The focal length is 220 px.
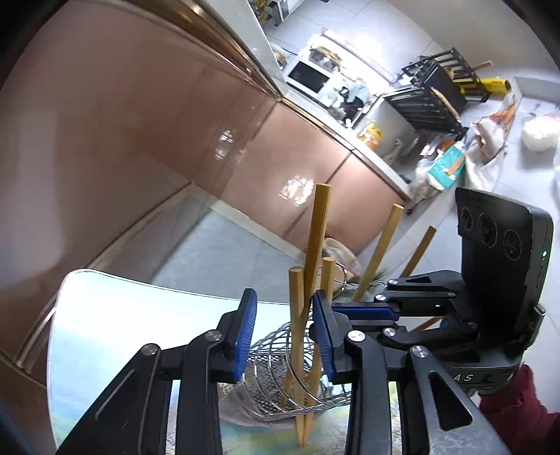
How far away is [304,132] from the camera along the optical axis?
0.988m

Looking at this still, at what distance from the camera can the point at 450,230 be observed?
0.881m

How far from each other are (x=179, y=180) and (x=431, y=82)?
138.6 cm

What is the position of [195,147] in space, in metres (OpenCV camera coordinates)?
(-0.190, -0.195, 0.407)

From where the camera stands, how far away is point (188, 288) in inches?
30.92

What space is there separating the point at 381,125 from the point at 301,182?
0.889m

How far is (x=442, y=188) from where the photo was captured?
813 mm

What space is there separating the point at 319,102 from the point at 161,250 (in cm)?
138.2

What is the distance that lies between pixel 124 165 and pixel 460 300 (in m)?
0.349

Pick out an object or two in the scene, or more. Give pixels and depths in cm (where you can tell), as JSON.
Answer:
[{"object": "wire utensil basket", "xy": [276, 364]}, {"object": "landscape-print table", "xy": [122, 314], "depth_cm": 17.7}, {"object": "grey cloth", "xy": [237, 409], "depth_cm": 16.1}]

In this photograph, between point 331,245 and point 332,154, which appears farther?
point 331,245

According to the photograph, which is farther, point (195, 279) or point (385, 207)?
point (385, 207)

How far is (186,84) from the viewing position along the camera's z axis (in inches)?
8.32

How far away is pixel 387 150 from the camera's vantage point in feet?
4.689

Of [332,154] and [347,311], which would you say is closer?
[347,311]

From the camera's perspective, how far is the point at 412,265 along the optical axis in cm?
15.6

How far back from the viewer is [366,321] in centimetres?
10.7

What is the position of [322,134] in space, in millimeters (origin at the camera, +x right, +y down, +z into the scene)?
(189, -522, 984)
